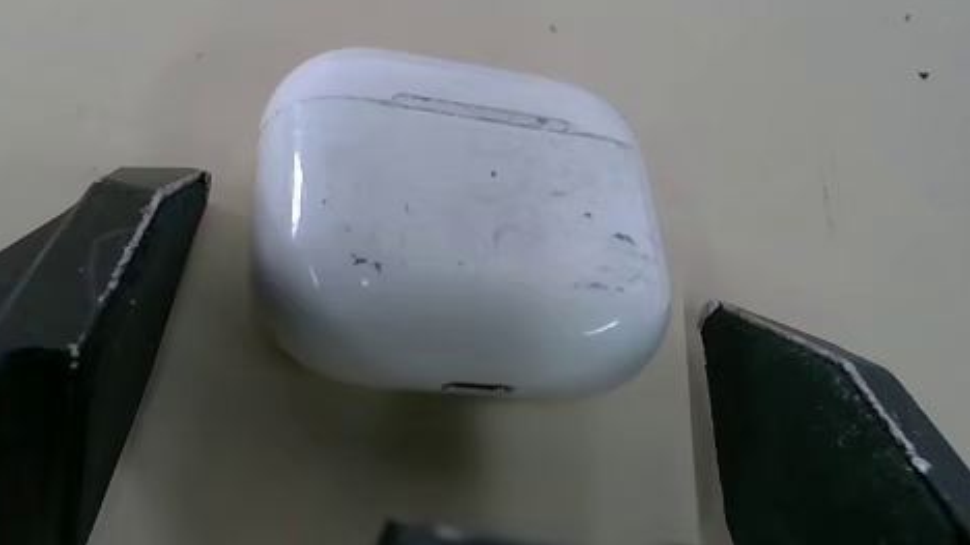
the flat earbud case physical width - 5 cm.
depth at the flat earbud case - 9 cm.
